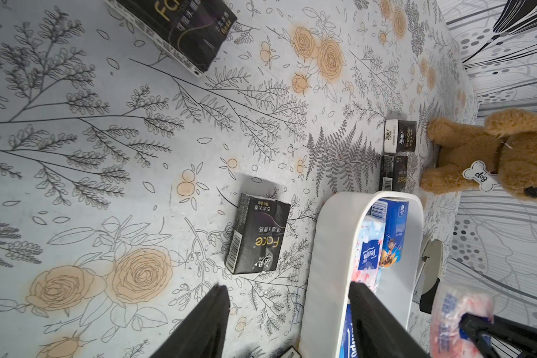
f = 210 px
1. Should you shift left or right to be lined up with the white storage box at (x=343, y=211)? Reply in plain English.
Aligning the TCP with the white storage box at (x=343, y=211) requires a shift to the right.
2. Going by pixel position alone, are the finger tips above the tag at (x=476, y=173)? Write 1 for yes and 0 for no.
0.
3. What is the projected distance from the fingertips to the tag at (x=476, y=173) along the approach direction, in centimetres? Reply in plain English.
Depth-wise, along the approach, the tag at (x=476, y=173) lies in front of the fingers by 27.1 centimetres.
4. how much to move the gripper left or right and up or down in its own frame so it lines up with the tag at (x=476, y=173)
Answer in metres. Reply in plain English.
To line the gripper up with the tag at (x=476, y=173) in its own frame, it should move 0.346 metres right and 0.077 metres down.
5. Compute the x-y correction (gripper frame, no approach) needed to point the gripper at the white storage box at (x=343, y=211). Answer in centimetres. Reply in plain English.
To line the gripper up with the white storage box at (x=343, y=211) in its own frame, it should move 6.3 centimetres right and 4.4 centimetres down.
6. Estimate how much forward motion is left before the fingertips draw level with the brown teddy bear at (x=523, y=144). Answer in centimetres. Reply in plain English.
Only counting the approach direction, the brown teddy bear at (x=523, y=144) is forward of the fingertip plane by 24.2 centimetres.
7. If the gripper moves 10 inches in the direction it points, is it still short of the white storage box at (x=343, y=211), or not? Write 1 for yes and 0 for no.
0
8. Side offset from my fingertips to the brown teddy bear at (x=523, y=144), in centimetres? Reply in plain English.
The side offset from the fingertips to the brown teddy bear at (x=523, y=144) works out to 37.0 centimetres right.
